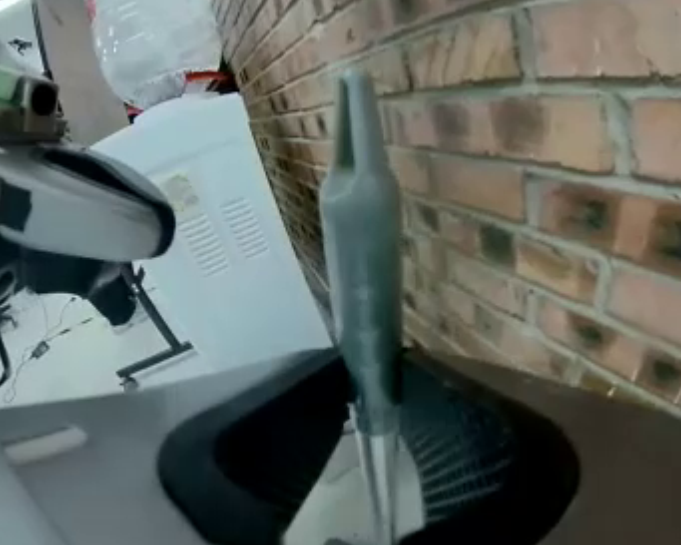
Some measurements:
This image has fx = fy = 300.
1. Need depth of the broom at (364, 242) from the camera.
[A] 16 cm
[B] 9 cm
[B] 9 cm
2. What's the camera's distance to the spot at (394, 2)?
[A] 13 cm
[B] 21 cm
[B] 21 cm
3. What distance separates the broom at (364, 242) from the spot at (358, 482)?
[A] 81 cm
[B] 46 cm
[A] 81 cm
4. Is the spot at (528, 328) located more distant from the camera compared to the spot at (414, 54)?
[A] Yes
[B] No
[A] Yes
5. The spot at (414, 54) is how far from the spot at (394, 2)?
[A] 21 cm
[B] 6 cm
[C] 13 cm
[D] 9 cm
[B] 6 cm
